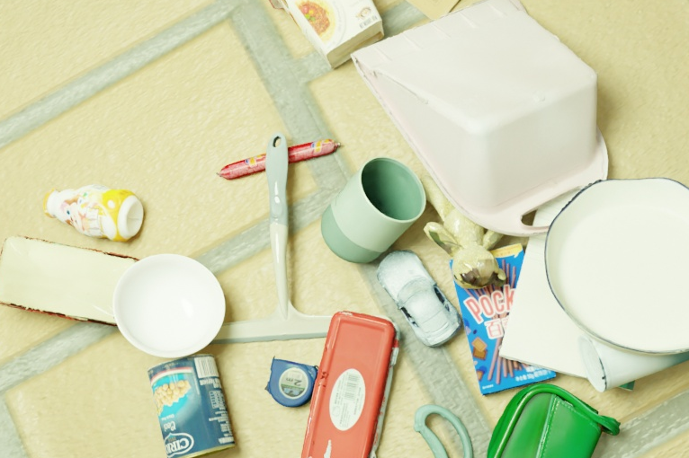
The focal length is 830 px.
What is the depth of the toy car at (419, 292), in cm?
93.3
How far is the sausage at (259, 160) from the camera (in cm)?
98.3
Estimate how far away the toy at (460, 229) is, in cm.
91.0
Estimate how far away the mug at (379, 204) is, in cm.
91.7
